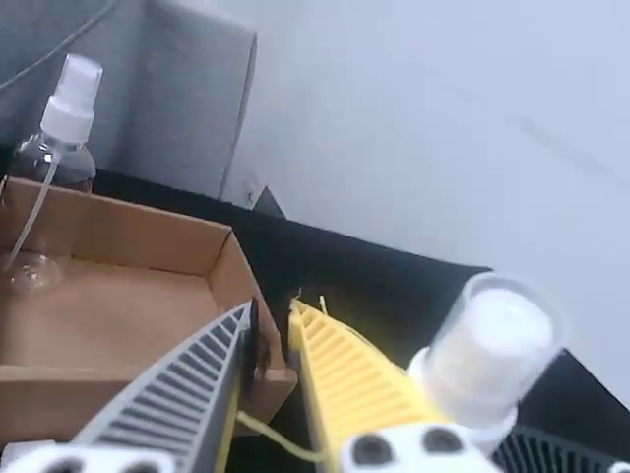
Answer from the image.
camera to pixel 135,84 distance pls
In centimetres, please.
56.4 cm.
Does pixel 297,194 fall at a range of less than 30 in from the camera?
no
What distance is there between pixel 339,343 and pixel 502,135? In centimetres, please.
They're about 76.4 cm apart.
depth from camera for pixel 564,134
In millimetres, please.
Around 686 mm.
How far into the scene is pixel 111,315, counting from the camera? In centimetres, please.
That's 29.3 cm.
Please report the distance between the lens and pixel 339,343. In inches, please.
Its depth is about 4.3 in.
